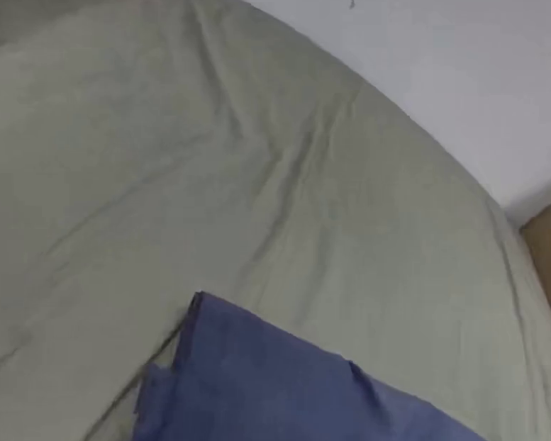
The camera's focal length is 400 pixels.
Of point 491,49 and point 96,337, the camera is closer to point 96,337.
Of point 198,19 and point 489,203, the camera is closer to point 198,19.
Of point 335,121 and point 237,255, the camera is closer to point 237,255.
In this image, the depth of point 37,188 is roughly 8.9 inches.
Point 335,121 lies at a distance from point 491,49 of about 27.9 inches.
